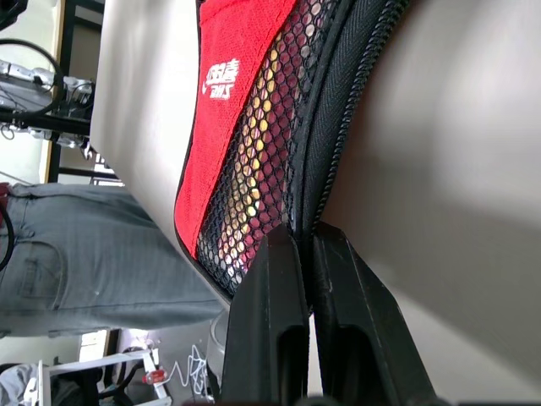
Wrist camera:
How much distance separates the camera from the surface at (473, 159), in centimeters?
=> 8.3 cm
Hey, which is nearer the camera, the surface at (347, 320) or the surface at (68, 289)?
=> the surface at (347, 320)
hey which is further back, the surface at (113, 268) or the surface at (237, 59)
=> the surface at (113, 268)
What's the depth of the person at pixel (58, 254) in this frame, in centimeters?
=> 59.3 cm
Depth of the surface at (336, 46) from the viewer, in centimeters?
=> 8.3 cm
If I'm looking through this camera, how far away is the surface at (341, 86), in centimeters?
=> 8.2 cm
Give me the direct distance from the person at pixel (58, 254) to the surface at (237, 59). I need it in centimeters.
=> 60.1 cm
